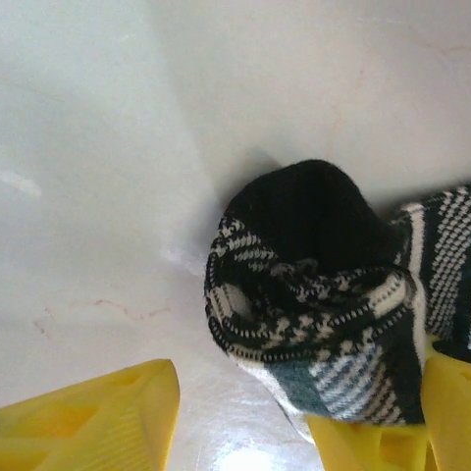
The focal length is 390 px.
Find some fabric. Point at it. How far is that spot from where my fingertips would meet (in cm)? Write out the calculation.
Where the fingertips would meet: pixel (299, 378), depth ~ 9.4 cm
Fabric: pixel (326, 296), depth ~ 10.0 cm
Forward = object depth - fingertip depth = 10.0 - 9.4 = 0.6 cm
Right of the fingertips ~ 0.7 cm
Down from the fingertips ~ -1.9 cm
Total distance = sqrt(forward**2 + right**2 + down**2) = sqrt(0.6**2 + 0.7**2 + (-1.9)**2) = 2.1 cm
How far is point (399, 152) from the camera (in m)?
0.121
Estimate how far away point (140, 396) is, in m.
0.074
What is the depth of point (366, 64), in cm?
10.2
